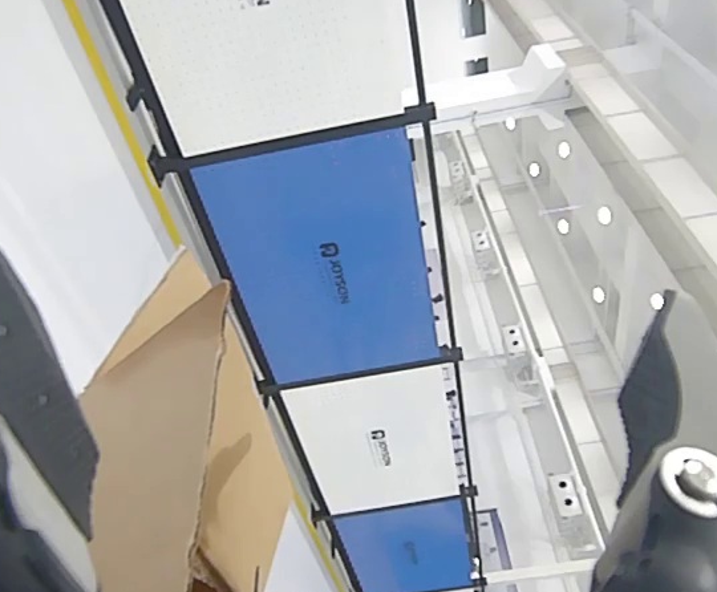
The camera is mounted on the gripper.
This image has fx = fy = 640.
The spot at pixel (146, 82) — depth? 2.334 m
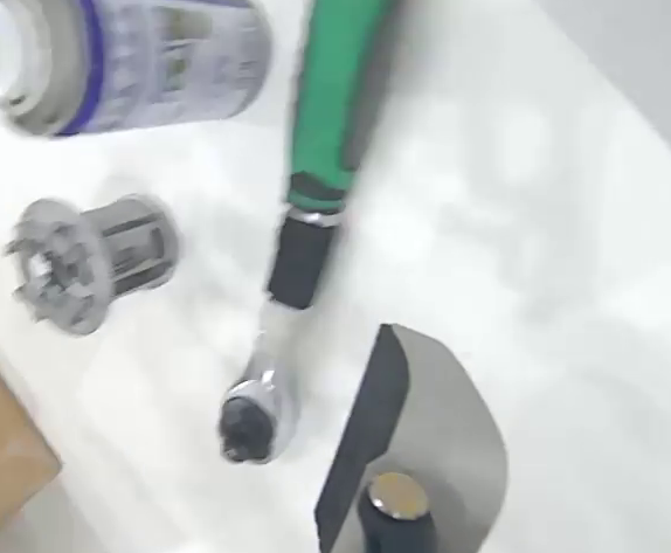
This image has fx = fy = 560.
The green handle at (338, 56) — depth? 0.184 m
